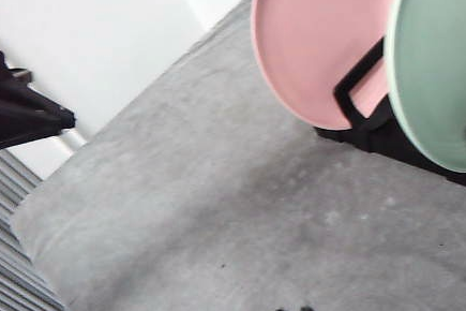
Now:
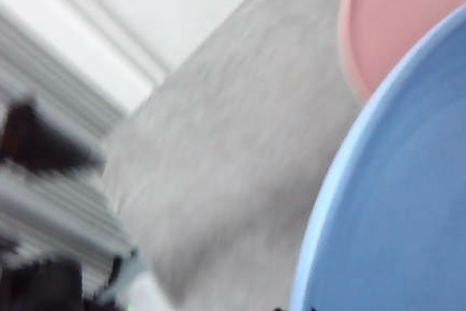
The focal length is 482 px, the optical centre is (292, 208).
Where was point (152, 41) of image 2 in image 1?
[93, 122]
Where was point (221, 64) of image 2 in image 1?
[151, 113]
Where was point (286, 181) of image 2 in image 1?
[211, 201]
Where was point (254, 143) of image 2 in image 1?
[181, 173]
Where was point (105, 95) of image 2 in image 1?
[42, 176]
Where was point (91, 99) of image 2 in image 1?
[27, 179]
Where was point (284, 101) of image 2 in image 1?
[211, 134]
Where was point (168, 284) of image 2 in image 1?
out of view
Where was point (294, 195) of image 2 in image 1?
[218, 212]
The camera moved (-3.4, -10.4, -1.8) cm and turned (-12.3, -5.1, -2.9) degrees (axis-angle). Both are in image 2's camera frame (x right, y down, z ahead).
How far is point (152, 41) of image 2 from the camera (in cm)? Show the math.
Match in image 1: (93, 122)
Lens distortion: small
Corrected for the turn = (93, 122) rotated by (12.3, 5.1, 2.9) degrees = (138, 4)
Parallax in y = 4 - 41 = -37 px
Pixels from centre = 4 - 208 = -204 px
Depth = (focal length * move down - pixels from centre * move ahead) / parallax = (482 * (-10.4) - (-204) * (-1.8)) / (-37) = (-5012.8 - 367.2) / (-37) = -5380 / (-37) = 145.4 cm
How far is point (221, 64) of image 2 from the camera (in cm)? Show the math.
Match in image 1: (151, 113)
Lens distortion: small
Corrected for the turn = (151, 113) rotated by (12.3, 5.1, 2.9) degrees = (196, -4)
Parallax in y = -4 - 64 = -68 px
Pixels from centre = -4 - 208 = -212 px
Depth = (focal length * move down - pixels from centre * move ahead) / parallax = (482 * (-10.4) - (-212) * (-1.8)) / (-68) = (-5012.8 - 381.6) / (-68) = -5394.4 / (-68) = 79.3 cm
